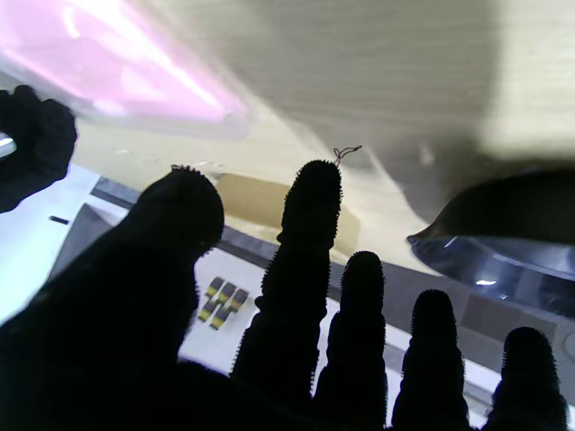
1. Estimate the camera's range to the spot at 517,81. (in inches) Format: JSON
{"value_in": 3.3}
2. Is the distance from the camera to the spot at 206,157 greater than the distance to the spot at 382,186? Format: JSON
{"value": true}
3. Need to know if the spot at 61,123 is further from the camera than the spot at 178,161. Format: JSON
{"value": false}
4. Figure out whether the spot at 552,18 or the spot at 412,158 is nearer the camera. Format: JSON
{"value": "spot at 552,18"}
